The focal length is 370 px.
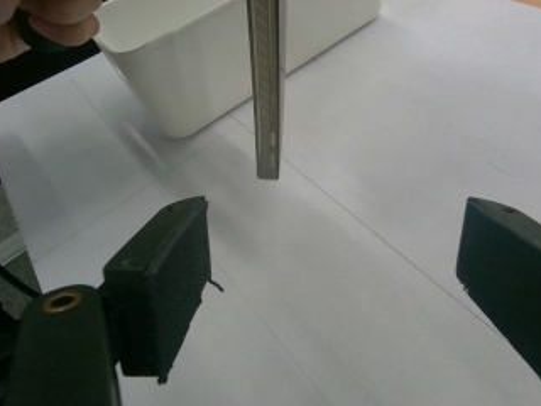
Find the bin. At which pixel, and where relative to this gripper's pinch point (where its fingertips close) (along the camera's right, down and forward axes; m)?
(196,68), offset (-0.076, -0.113, 0.185)

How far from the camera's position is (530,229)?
77 millimetres

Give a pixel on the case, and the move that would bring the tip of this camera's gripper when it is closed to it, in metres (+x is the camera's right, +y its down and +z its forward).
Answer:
(266, 93), offset (-0.019, -0.051, 0.038)

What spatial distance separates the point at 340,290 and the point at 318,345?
1.41 inches

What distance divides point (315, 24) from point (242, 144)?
13.3cm

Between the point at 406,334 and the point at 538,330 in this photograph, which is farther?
the point at 406,334

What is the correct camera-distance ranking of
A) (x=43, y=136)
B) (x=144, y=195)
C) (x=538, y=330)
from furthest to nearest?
(x=43, y=136) → (x=144, y=195) → (x=538, y=330)

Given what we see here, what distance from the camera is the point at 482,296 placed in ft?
0.289

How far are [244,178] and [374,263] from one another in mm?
124

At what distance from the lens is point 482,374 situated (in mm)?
181

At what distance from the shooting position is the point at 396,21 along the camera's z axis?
37.6cm

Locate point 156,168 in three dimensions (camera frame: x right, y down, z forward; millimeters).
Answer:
(-98, -30, 327)

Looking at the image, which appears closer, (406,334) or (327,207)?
(406,334)

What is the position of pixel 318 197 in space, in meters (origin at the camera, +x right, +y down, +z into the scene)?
(0.036, -0.004, 0.270)

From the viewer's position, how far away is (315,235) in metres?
0.252

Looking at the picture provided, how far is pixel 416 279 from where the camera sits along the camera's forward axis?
8.55 inches

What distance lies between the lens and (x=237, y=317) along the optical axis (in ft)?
0.759

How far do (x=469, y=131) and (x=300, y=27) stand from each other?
0.561 ft

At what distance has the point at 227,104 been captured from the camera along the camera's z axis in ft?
1.108
